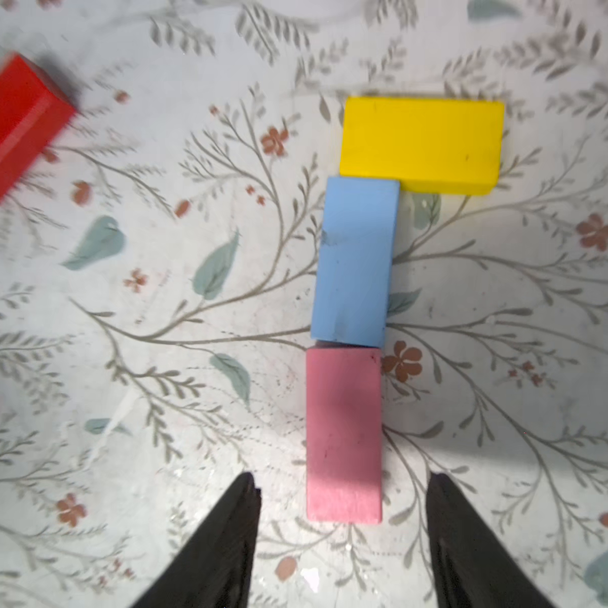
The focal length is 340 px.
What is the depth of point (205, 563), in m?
0.064
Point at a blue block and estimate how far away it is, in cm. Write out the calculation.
Pixel: (362, 201)
Edges: (319, 257), (391, 264)
Size in the image = √((391 - 319)² + (264 - 257)²) = 72 px
True size ≈ 2.8 cm
Distance from the camera = focal length × true size / size in the image = 340 × 2.8 / 72 = 13.2 cm
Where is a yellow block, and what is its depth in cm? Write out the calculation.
Pixel: (422, 142)
Edges: (342, 141), (500, 149)
Size in the image = √((500 - 342)² + (149 - 141)²) = 158 px
True size ≈ 6.0 cm
Distance from the camera = focal length × true size / size in the image = 340 × 6.0 / 158 = 12.9 cm
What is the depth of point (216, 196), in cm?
15.5
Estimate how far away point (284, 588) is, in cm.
14.3
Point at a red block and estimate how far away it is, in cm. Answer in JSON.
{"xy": [13, 119], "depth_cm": 15.3}
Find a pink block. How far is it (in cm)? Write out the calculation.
Pixel: (341, 370)
Edges: (306, 435), (381, 435)
Size in the image = 381 - 306 = 75 px
True size ≈ 2.8 cm
Distance from the camera = focal length × true size / size in the image = 340 × 2.8 / 75 = 12.7 cm
